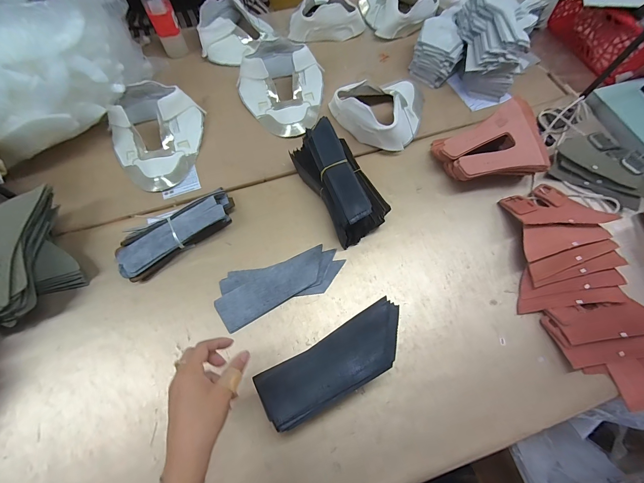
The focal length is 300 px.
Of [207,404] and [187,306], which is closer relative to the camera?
[207,404]

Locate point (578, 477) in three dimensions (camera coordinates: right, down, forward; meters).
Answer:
(0.517, 0.477, 0.604)

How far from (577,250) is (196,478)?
0.60 m

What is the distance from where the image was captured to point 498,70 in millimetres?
605

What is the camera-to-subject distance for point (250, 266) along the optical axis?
20.34 inches

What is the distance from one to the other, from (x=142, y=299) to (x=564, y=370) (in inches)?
25.87

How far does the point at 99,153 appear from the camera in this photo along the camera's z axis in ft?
1.96

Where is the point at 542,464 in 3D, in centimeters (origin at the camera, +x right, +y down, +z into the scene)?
(46.8, 47.4, 63.4)

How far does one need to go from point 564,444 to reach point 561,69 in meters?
0.84

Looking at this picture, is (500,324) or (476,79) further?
(476,79)

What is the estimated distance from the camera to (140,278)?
49.1 cm

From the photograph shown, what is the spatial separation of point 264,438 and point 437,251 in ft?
1.28

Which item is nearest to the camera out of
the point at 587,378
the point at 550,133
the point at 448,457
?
the point at 448,457

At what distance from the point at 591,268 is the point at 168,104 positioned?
31.29 inches

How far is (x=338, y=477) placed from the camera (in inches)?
15.28

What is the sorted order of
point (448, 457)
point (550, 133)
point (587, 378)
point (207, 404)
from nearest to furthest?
point (207, 404), point (448, 457), point (587, 378), point (550, 133)

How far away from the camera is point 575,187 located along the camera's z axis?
57.0cm

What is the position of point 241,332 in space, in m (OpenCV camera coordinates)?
(-0.126, 0.143, 0.471)

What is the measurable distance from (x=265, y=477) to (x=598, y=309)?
21.16 inches

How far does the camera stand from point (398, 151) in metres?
0.59

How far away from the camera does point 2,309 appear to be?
1.353 feet

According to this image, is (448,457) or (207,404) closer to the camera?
(207,404)

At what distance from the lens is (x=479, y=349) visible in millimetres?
454
